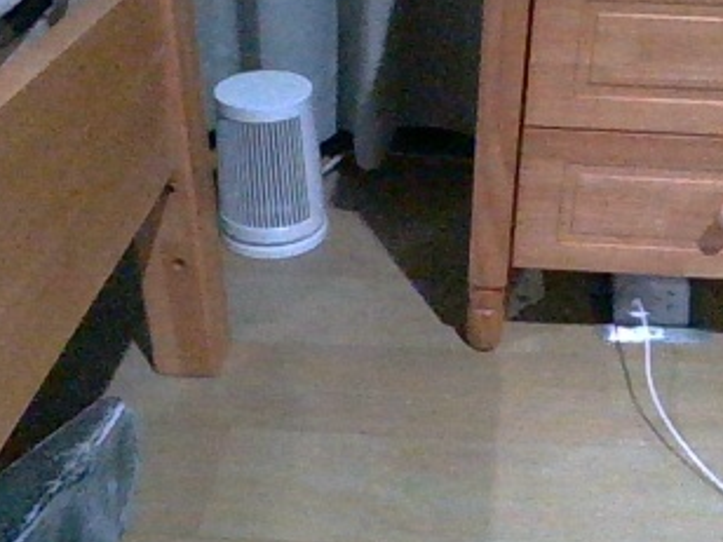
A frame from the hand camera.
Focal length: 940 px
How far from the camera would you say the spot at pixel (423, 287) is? Maybe 42.4 inches.
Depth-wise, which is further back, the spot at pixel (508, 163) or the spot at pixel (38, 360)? Farther: the spot at pixel (508, 163)
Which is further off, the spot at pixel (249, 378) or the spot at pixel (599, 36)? That's the spot at pixel (249, 378).
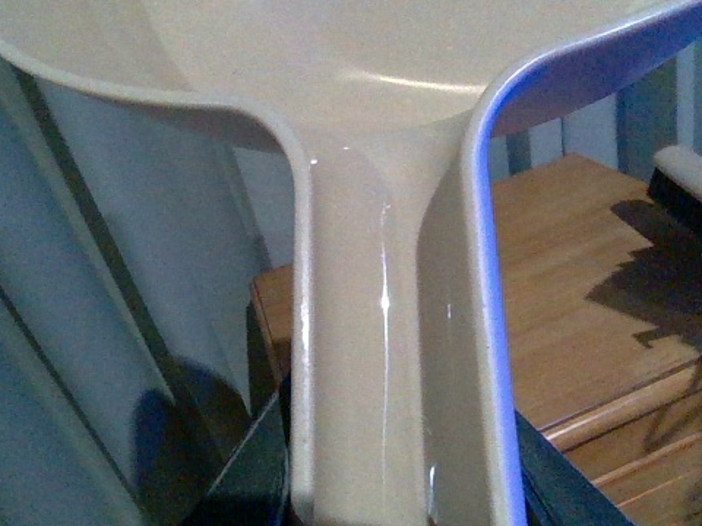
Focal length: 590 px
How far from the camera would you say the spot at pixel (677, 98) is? Maybe 31.3 inches.
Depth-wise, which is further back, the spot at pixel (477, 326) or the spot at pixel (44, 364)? Farther: the spot at pixel (44, 364)
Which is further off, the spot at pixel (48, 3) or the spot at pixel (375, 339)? That's the spot at pixel (48, 3).
